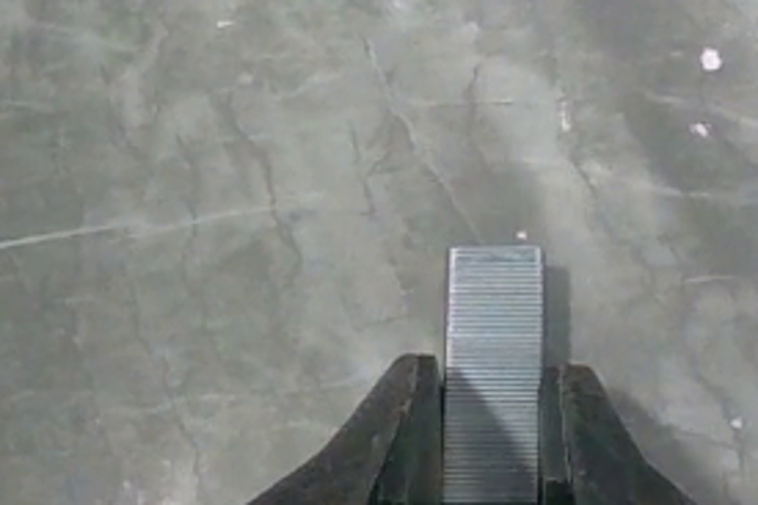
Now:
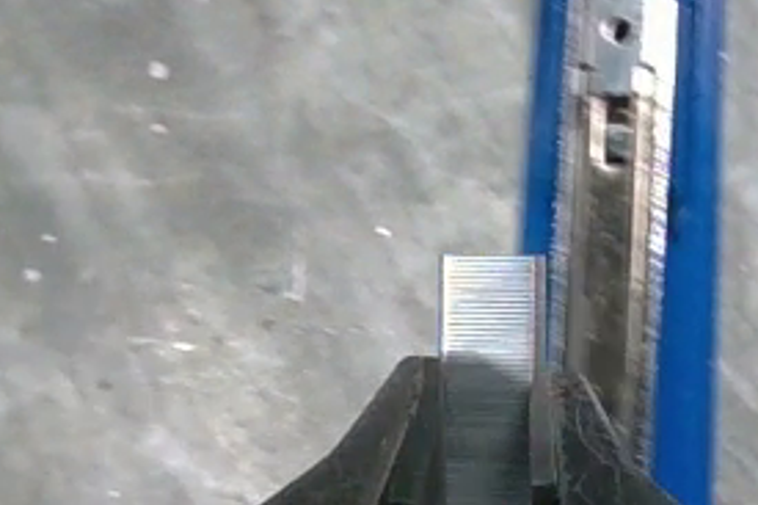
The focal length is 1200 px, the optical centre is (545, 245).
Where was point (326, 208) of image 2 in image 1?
out of view
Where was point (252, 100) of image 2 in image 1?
out of view
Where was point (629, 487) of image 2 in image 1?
on the gripper
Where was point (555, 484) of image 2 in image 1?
on the gripper
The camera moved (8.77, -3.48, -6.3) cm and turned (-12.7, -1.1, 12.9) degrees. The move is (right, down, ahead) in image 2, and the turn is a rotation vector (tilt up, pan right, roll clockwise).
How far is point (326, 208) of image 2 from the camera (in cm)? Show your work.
Same point in image 1: out of view, so can't triangulate
Depth by eye ≈ 21.5 cm
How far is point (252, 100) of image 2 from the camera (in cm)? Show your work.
Same point in image 1: out of view, so can't triangulate
Depth by eye ≈ 21.9 cm
